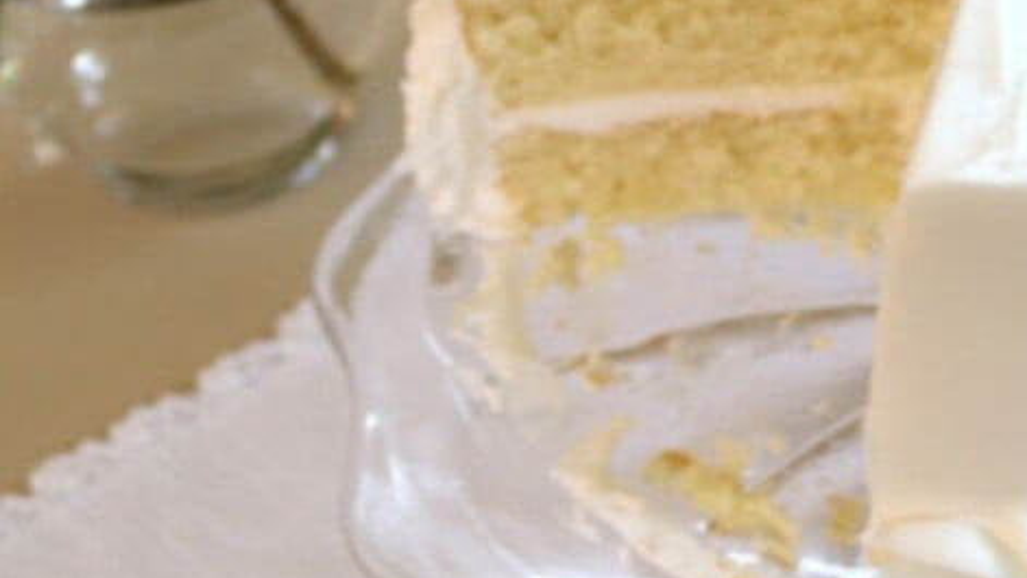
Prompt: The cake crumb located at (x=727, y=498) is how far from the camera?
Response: I'd estimate 57 centimeters.

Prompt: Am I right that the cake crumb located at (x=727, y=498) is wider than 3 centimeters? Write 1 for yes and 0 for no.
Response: 0

